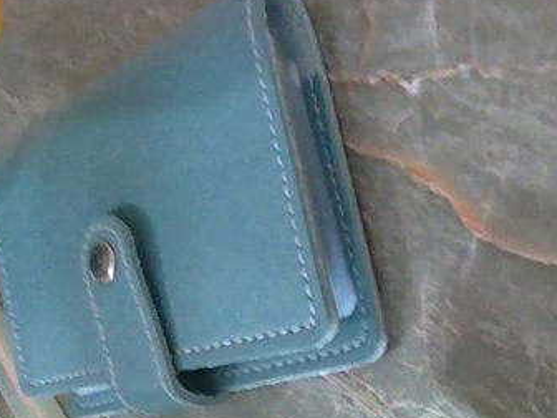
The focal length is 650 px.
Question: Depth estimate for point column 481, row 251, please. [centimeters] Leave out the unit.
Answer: 11

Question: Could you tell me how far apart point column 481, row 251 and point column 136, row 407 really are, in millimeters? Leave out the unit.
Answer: 83

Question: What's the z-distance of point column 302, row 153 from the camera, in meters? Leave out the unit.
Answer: 0.12

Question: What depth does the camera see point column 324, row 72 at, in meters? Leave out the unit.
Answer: 0.13

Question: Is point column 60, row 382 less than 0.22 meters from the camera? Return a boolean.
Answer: True

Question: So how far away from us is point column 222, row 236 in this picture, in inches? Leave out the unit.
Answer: 5

